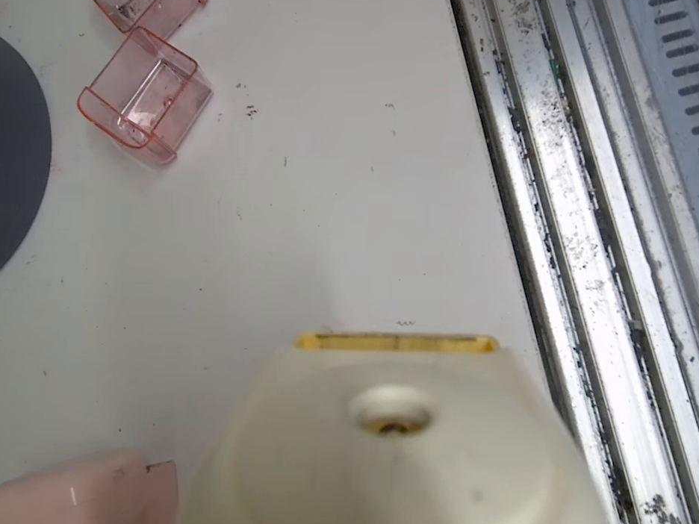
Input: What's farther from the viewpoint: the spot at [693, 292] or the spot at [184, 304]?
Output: That would be the spot at [184, 304].
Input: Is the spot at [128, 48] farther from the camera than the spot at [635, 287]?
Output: Yes
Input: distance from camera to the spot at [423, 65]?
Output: That's 298 mm.
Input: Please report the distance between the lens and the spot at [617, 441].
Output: Roughly 249 mm from the viewpoint.
